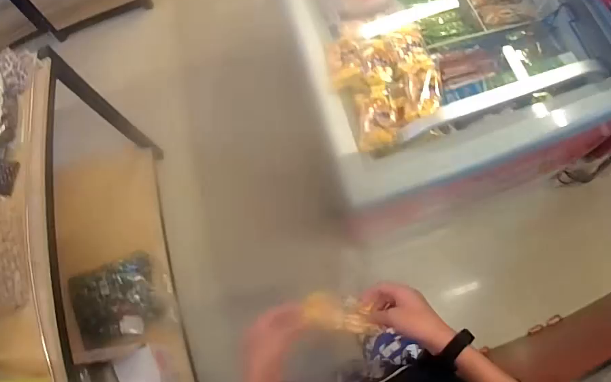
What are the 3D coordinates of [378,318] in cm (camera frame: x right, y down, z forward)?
(10.3, 18.8, 58.6)

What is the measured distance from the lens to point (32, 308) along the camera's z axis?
758mm

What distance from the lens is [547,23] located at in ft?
3.13

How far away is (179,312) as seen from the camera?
1.44m

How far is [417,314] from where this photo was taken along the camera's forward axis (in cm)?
54.1

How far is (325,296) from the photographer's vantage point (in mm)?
678

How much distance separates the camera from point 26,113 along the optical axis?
2.940 ft

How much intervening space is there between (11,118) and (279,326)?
0.83 m

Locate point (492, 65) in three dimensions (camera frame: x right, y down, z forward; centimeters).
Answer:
(47.9, -30.9, 95.8)

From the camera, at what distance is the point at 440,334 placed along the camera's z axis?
0.51m

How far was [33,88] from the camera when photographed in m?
0.92

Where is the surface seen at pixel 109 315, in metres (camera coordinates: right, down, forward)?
(-0.703, 0.472, 1.354)

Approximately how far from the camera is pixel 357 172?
2.656ft

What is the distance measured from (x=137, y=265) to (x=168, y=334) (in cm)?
27.3
